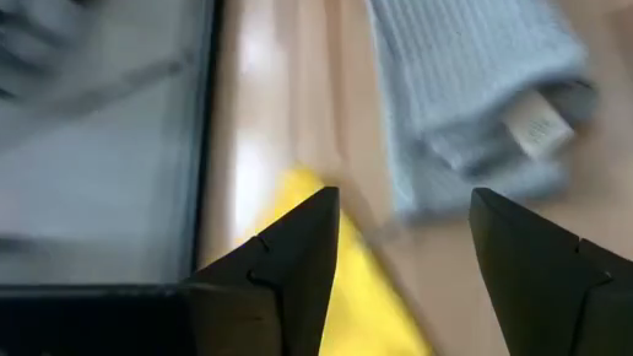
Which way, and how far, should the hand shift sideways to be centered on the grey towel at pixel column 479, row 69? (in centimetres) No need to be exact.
right: 5 cm
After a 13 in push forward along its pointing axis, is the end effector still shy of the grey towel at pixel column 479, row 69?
nope
